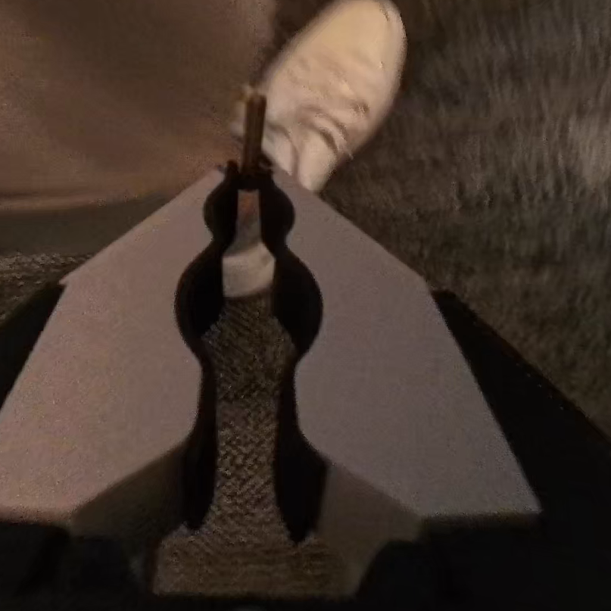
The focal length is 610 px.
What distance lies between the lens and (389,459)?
0.240ft

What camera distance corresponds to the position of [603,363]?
19.79 inches

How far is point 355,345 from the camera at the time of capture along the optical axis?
3.42 inches

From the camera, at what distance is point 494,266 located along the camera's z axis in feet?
1.682

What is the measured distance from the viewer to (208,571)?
56.4 centimetres

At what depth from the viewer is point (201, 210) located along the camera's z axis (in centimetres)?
10.9
